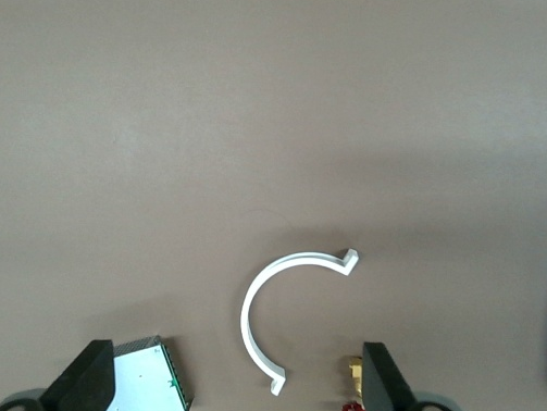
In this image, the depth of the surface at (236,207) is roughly 0.502 meters.
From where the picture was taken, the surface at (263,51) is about 0.479 meters away.
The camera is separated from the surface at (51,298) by 0.518 meters.
